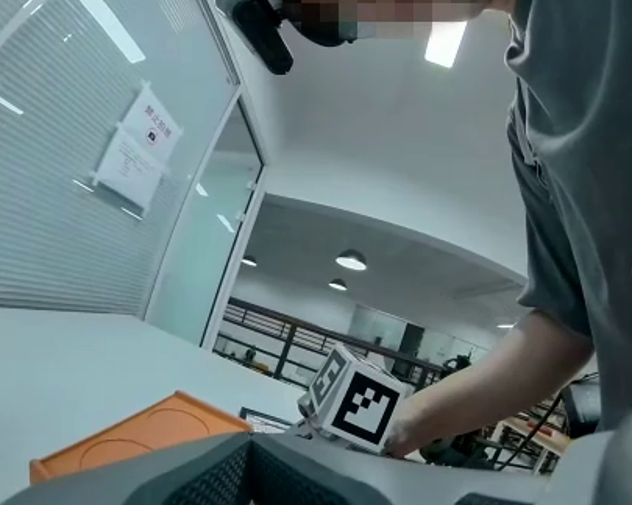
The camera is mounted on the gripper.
- I want to know how far the box at (131, 441) is from the camera.
- 14 cm
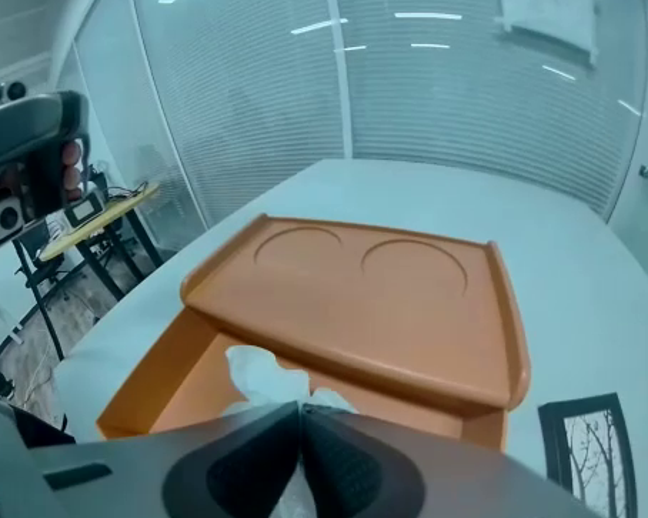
- I want to know how far the surface at (381, 206) is from the camera.
- 44 cm
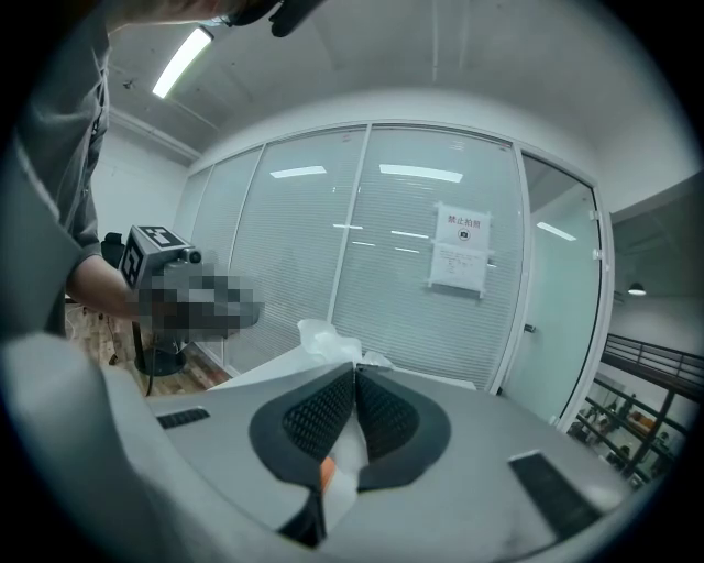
- I want to know how far the surface at (455, 335) is from the camera.
- 82 cm
